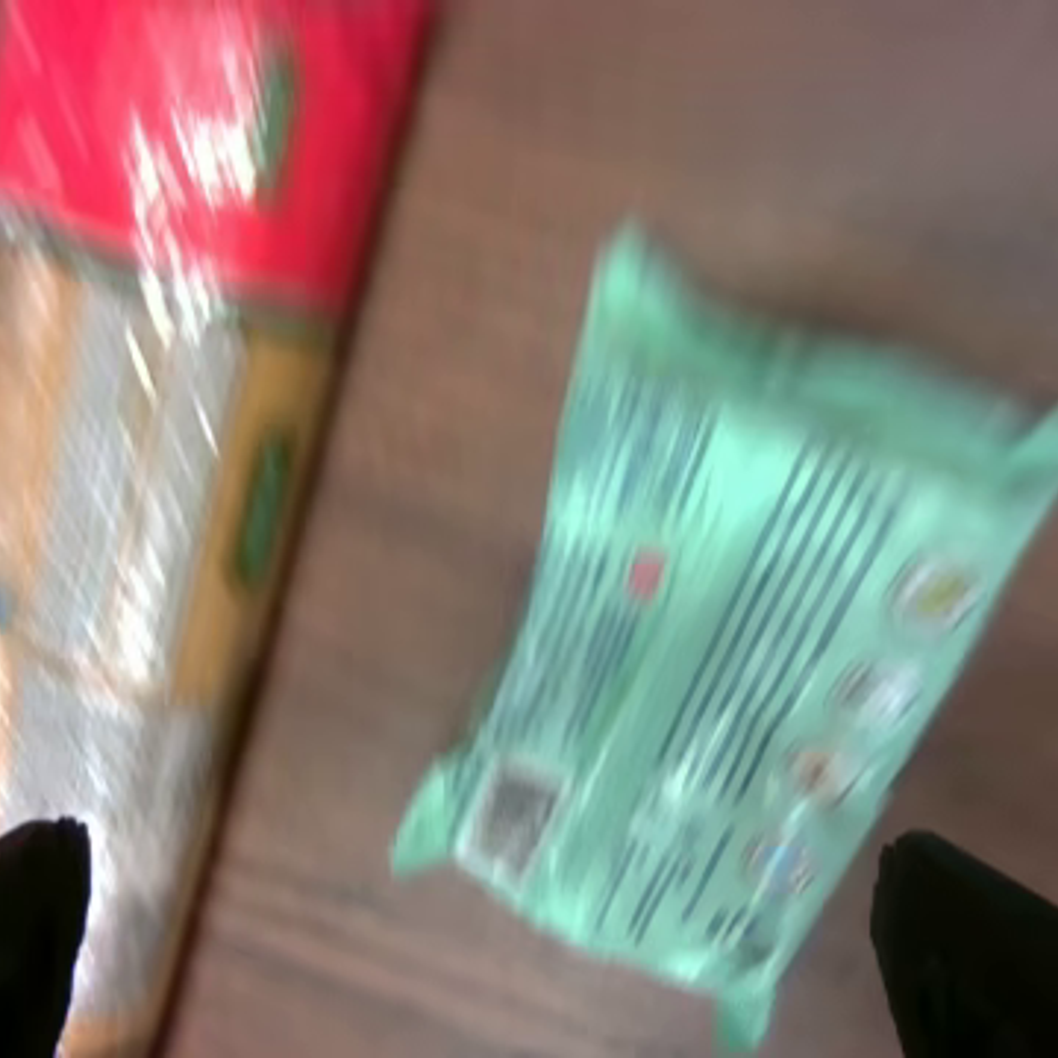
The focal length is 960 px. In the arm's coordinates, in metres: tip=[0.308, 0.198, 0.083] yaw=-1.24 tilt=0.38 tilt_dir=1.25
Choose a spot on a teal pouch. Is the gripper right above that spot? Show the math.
Teal pouch: pixel (803, 489)
Going straight down, the gripper lands at: (617, 648)
Offset right in the image: about 0.028 m
Offset up in the image: about 0.030 m
Image right, in the arm's axes = (cos(yaw), sin(yaw)) = (cos(-1.24), sin(-1.24)) = (0.325, -0.946)
Image up, in the arm's axes = (-sin(yaw), cos(yaw)) = (0.946, 0.325)
Move = offset right * image right + offset up * image up = 0.028 * (0.325, -0.946) + 0.030 * (0.946, 0.325) = (0.037, -0.017) m
Target = tip + move = (0.308, 0.198) + (0.037, -0.017) = (0.345, 0.181) m
Length of the move = sqrt(0.037^2 + (-0.017)^2) = 0.041 m
Lined up (within 0.02 m)? 0.041 >= 0.02, so no
